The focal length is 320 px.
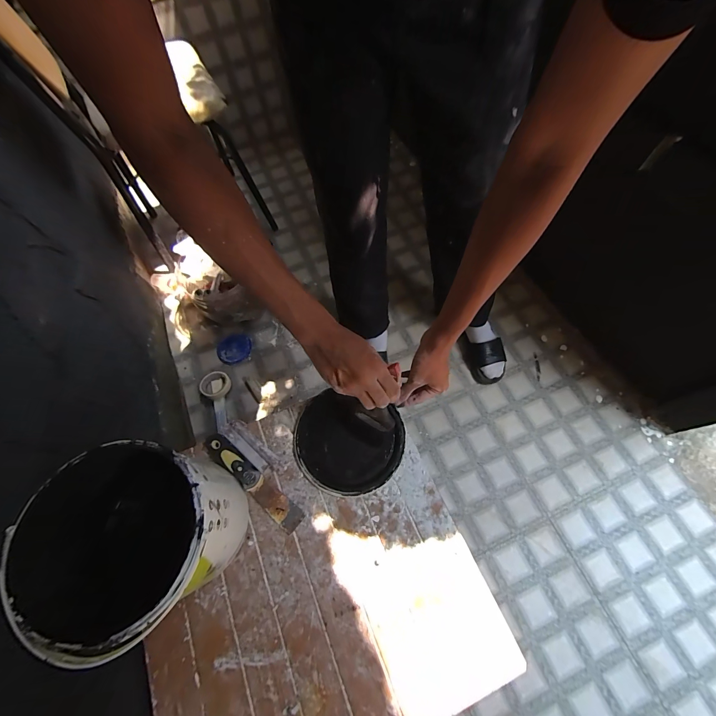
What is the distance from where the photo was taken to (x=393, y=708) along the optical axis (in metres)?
0.401

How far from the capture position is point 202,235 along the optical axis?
1.067 ft

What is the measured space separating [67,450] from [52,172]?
0.865 metres

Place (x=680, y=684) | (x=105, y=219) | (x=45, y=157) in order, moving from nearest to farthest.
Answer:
(x=680, y=684), (x=45, y=157), (x=105, y=219)

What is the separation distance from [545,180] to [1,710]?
2.848ft

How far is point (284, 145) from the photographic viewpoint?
1.759 m

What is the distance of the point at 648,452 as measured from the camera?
3.137 ft

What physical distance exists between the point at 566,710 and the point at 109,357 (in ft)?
4.512

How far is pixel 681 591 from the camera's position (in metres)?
0.833

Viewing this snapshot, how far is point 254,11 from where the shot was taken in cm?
124.6

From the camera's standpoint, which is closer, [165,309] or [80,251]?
[80,251]

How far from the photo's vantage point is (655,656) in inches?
30.81

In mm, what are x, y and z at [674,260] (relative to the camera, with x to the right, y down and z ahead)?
(768, -238, 778)

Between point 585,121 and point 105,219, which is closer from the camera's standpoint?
point 585,121

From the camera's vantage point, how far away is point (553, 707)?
0.746 meters

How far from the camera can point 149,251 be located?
1.347 m

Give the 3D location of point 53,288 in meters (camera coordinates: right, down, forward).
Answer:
(-0.666, -0.152, 0.700)

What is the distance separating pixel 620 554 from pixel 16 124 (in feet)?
6.380

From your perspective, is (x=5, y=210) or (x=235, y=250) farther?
(x=5, y=210)

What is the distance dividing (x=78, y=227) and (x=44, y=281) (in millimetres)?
382

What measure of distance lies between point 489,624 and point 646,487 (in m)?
0.819

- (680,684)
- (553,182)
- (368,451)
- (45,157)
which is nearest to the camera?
(553,182)

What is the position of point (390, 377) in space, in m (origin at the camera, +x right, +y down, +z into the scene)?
(0.041, 0.024, 0.401)
